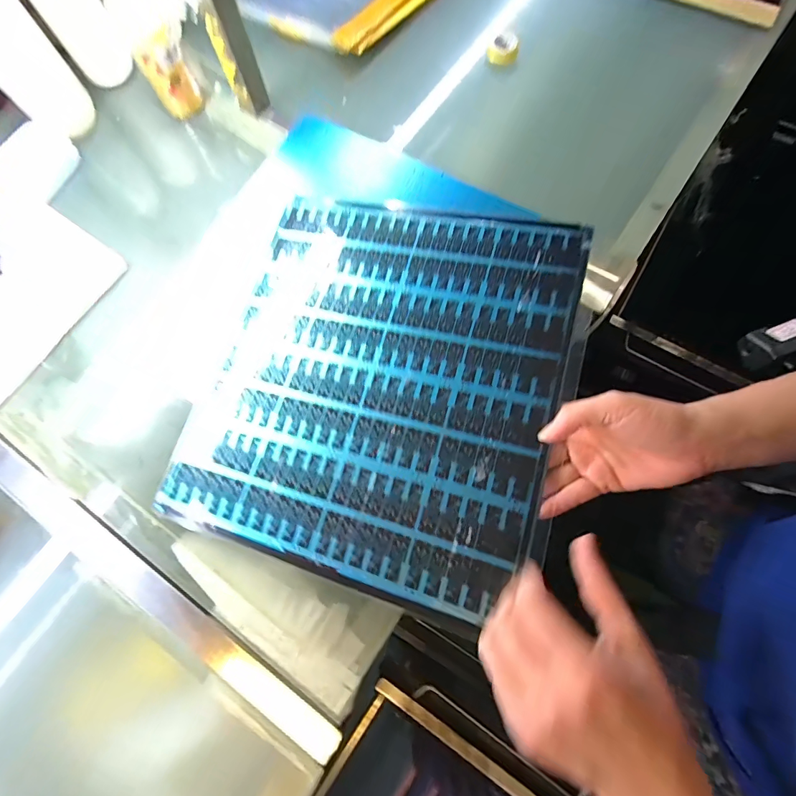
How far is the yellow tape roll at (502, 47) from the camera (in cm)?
54.4
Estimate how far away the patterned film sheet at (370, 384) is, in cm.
39.4
